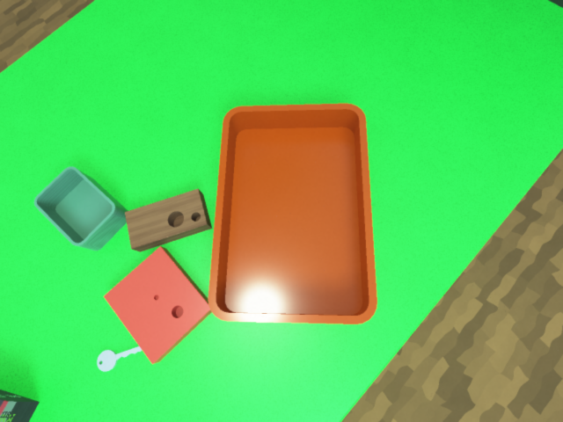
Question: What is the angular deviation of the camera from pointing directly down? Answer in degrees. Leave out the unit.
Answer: 17

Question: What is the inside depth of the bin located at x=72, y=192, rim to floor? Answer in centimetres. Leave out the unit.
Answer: 3

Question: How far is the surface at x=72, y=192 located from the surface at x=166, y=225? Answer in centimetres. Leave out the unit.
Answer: 15

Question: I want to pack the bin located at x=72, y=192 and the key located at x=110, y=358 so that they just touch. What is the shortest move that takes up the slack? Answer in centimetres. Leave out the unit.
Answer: 12

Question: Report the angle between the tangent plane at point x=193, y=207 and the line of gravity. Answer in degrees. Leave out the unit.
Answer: 90

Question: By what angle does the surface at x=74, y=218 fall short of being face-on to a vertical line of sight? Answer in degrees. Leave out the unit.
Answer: 0

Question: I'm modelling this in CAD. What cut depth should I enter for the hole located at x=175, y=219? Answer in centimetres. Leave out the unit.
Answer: 2

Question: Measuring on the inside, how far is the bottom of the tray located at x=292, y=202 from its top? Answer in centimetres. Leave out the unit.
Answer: 4

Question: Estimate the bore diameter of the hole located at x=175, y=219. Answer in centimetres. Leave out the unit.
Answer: 2

